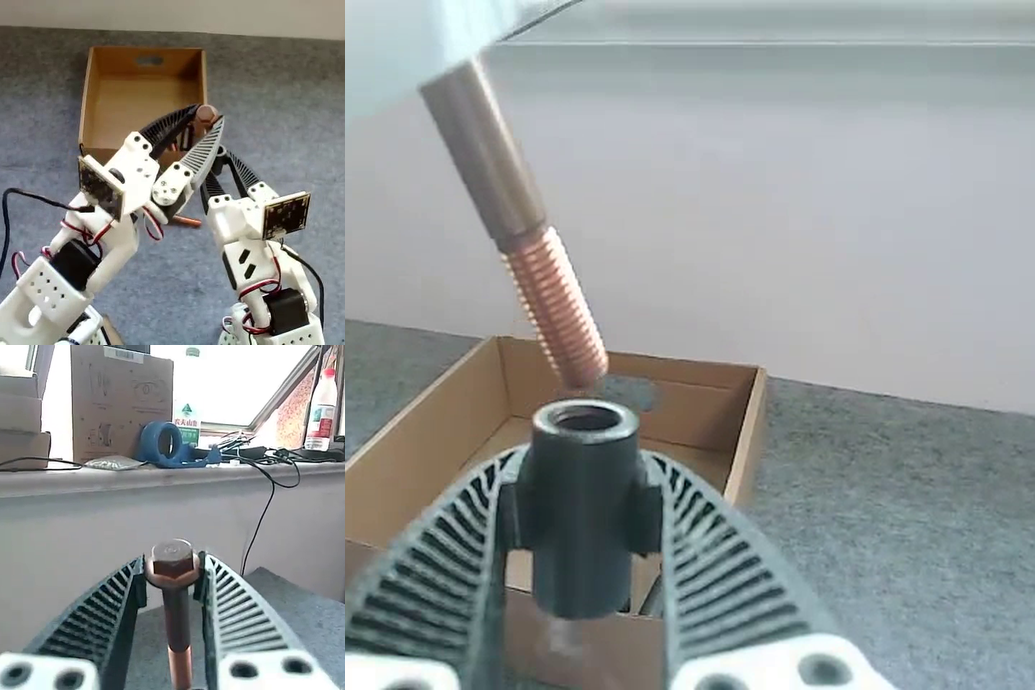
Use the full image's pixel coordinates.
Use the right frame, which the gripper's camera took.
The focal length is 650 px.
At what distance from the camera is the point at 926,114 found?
1.316ft

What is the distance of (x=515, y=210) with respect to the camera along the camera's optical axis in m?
0.086

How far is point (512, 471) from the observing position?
0.377 feet

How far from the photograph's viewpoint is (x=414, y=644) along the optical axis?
0.078 metres

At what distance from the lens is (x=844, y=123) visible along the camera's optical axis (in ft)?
1.369

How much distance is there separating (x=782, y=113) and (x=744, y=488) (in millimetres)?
243

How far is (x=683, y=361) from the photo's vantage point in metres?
0.420

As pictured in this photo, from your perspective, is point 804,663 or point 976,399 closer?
point 804,663

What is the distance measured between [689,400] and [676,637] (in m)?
0.347

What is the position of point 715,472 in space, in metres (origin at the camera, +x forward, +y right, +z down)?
(0.422, 0.016, 0.083)

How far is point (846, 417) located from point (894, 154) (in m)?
0.185

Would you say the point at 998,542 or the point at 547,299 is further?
the point at 998,542

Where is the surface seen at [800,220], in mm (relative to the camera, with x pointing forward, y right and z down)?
(457, 77, -87)

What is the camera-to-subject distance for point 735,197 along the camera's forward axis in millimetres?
463

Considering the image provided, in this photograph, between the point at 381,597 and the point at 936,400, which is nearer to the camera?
the point at 381,597

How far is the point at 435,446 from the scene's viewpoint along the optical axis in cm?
38.6
